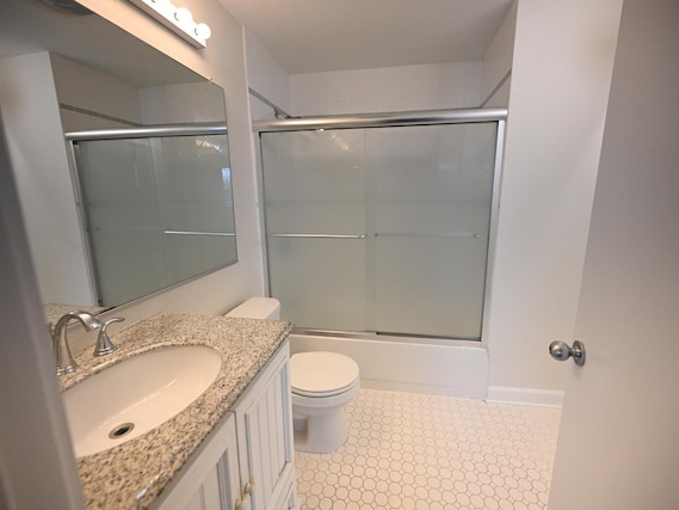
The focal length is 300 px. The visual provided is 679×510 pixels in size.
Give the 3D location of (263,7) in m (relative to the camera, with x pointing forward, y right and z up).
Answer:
(1.62, -0.40, 1.31)

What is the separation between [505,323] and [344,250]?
3.72 ft

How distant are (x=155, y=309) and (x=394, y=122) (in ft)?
5.20

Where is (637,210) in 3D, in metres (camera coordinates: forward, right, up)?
(0.59, 0.61, 0.09)

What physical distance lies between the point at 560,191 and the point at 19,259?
2.02 m

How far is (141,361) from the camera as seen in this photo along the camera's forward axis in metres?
0.95

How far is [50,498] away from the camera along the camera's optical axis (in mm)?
274

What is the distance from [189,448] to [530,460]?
5.48ft

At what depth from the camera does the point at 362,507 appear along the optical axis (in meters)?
1.30

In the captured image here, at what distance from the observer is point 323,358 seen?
1723 mm

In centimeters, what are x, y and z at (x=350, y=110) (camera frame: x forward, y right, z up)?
(256, 10, 122)

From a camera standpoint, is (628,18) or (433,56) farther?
(433,56)

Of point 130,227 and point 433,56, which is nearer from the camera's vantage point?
point 130,227

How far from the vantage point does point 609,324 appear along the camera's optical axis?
0.67 meters

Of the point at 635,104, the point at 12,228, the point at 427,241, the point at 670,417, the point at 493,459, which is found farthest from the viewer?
the point at 427,241

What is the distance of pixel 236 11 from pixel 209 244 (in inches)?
49.5

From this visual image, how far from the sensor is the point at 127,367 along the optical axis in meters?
0.92

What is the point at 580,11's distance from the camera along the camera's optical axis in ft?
4.66

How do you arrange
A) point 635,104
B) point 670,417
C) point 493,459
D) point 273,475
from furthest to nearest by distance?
1. point 493,459
2. point 273,475
3. point 635,104
4. point 670,417

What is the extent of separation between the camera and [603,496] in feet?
2.21

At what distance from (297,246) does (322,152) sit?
68 centimetres

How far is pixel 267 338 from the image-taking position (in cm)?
99
